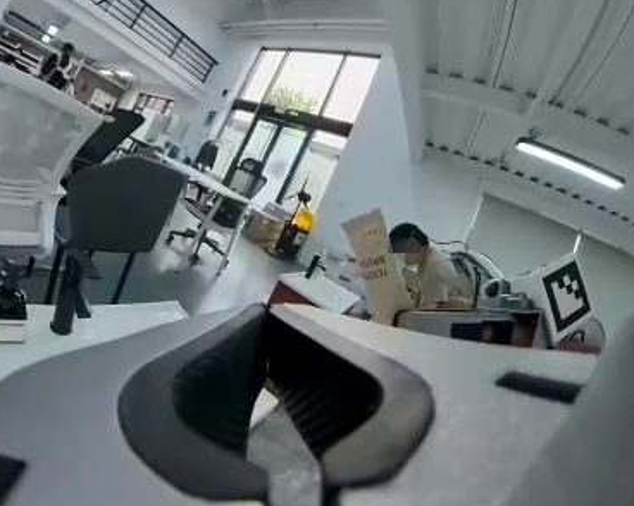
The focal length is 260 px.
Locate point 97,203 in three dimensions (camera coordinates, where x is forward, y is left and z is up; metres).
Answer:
(0.630, 0.683, 0.116)

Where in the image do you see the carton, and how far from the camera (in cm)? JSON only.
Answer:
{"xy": [372, 265], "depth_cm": 25.9}

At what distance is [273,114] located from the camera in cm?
480.8

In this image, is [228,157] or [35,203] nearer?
[35,203]

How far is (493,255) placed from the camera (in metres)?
3.819

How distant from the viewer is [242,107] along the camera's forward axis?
4985 millimetres

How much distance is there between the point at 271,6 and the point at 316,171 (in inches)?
158.26

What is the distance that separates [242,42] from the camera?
4.791 meters

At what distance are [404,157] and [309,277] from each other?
312.5 centimetres

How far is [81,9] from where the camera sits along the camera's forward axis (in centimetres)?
197.2

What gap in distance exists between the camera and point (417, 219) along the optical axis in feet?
13.098

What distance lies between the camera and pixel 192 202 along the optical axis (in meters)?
2.217

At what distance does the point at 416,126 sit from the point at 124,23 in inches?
220.10

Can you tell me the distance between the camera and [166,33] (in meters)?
3.579

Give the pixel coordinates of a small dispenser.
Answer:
[7, 310]

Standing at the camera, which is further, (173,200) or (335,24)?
(335,24)

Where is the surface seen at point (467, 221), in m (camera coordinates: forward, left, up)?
(3.805, -2.272, 0.375)

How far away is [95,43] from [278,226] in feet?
17.260

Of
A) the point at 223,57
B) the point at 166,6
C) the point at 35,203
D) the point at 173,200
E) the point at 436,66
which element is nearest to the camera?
the point at 35,203
